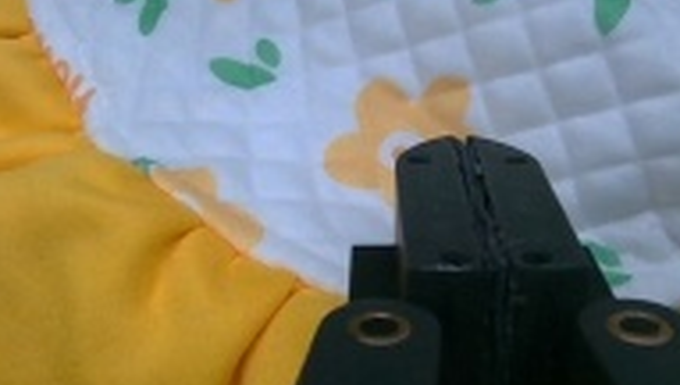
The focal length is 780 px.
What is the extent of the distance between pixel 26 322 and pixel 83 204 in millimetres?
21

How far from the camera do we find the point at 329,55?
157mm

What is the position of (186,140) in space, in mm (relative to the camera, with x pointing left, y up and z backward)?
(29, 10, -152)

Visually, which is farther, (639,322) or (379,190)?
(379,190)

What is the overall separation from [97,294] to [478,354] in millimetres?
72

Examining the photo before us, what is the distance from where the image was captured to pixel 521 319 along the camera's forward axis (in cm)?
7.7

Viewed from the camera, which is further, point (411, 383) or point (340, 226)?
point (340, 226)

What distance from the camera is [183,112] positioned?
15.7 cm

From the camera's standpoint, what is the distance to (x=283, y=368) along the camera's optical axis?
0.117 meters

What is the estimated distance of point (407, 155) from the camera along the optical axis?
0.105 metres

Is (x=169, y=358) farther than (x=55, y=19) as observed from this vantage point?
No

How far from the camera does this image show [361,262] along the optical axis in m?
0.090

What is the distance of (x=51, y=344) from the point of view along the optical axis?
0.128m

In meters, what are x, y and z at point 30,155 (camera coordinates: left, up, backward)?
(0.060, 0.008, -0.156)

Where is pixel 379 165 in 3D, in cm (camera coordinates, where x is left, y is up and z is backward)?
(-0.8, 0.5, -14.4)

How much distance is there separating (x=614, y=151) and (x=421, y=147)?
0.141 feet

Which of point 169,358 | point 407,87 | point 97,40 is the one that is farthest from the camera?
point 97,40

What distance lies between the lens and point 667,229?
5.13 inches

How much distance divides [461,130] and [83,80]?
81 millimetres

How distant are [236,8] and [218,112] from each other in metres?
0.026

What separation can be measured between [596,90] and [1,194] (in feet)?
0.338

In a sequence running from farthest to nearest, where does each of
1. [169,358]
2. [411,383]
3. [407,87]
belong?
[407,87], [169,358], [411,383]

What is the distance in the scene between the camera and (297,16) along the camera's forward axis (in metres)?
0.162
